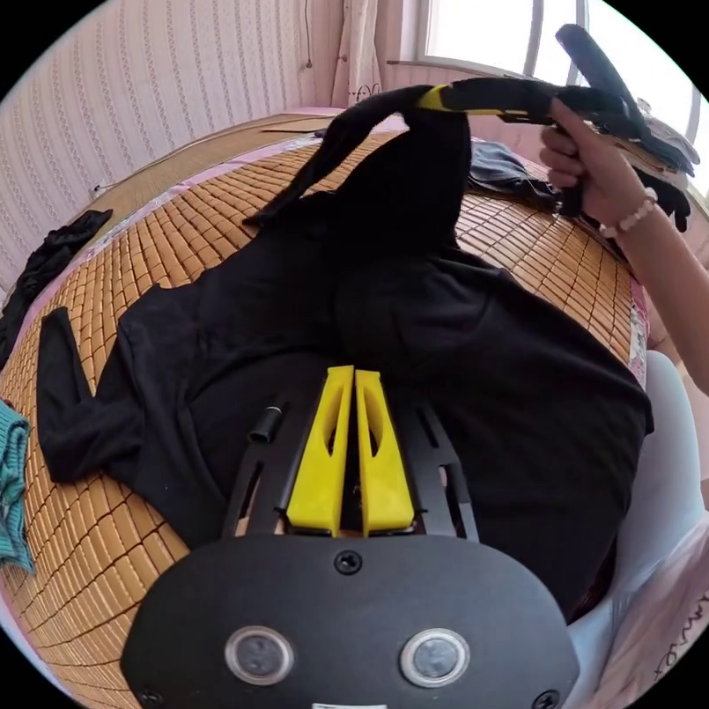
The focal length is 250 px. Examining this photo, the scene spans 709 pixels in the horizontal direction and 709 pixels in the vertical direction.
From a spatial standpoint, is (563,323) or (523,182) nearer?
(563,323)

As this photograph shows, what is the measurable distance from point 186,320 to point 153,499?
18.8cm

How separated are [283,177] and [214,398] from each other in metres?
0.485

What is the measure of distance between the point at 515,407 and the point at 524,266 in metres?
0.225

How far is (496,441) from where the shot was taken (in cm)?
16.7

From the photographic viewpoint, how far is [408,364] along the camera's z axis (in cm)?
18.2

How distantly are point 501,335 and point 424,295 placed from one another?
83 mm

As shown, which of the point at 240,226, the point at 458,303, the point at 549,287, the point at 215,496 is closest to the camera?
the point at 215,496

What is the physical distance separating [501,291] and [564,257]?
241mm

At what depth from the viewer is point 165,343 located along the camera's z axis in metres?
0.224

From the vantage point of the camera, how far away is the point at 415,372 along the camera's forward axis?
7.13 inches

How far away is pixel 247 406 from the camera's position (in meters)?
0.171

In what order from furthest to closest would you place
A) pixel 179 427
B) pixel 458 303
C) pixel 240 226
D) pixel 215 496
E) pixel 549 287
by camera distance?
pixel 240 226 → pixel 549 287 → pixel 458 303 → pixel 179 427 → pixel 215 496

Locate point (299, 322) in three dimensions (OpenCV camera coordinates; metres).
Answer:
(-0.050, -0.029, 0.224)

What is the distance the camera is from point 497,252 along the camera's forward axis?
0.980 feet

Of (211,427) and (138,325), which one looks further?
(138,325)

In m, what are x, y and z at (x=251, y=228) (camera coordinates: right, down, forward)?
(-0.157, -0.193, 0.333)

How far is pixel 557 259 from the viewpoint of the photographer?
0.305 meters

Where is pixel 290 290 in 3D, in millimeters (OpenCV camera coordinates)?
(-68, -68, 253)

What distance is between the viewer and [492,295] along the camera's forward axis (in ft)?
0.741

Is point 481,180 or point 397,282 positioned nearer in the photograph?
point 397,282

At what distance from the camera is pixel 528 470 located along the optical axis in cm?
15.5

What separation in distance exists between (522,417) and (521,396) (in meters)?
0.018
